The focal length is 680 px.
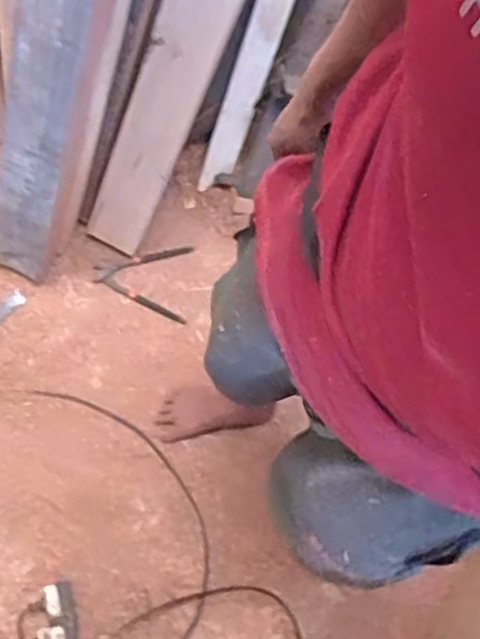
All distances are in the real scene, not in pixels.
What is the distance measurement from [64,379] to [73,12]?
783 mm

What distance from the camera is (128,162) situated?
4.384 feet

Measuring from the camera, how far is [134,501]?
4.581 feet

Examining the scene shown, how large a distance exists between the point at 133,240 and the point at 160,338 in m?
0.222

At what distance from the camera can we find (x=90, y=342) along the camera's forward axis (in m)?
1.446

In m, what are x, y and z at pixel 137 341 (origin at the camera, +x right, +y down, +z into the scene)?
(-0.225, 0.046, 1.461)

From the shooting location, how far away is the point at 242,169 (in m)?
1.530

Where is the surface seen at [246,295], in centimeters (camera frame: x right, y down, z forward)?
(0.4, -2.4, 65.5)

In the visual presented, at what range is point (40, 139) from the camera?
3.636 feet

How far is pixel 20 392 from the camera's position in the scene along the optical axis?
1401 millimetres

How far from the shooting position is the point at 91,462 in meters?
1.388

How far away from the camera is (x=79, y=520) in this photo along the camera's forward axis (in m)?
1.364

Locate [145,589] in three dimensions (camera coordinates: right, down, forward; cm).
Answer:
(-19.1, 53.0, 136.7)

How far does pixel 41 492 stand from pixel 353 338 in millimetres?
1098

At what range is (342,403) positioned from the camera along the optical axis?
51.8 cm
